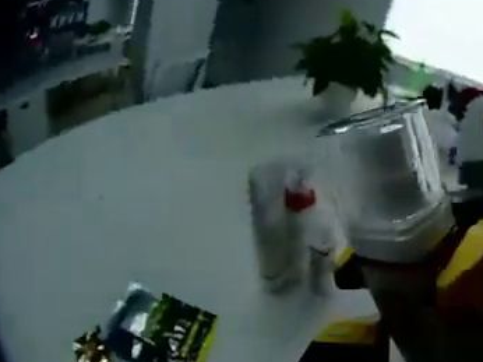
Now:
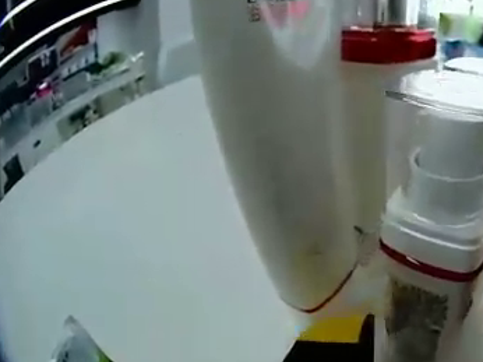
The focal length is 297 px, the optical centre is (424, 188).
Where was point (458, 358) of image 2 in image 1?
[317, 307]
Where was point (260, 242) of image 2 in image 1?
[259, 255]
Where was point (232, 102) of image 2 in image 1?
[259, 226]
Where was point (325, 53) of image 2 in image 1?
[281, 209]
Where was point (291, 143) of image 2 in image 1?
[271, 233]
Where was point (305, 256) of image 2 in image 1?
[270, 261]
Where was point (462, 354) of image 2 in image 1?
[319, 307]
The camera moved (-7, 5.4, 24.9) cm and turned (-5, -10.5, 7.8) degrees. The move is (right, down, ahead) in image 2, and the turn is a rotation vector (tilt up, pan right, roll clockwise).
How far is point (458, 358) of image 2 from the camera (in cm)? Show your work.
Match in image 1: (317, 307)
Lens distortion: too large to triangulate
Depth ≈ 12.7 cm
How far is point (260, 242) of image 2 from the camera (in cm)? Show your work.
Match in image 1: (259, 255)
Lens distortion: too large to triangulate
Depth ≈ 8.5 cm
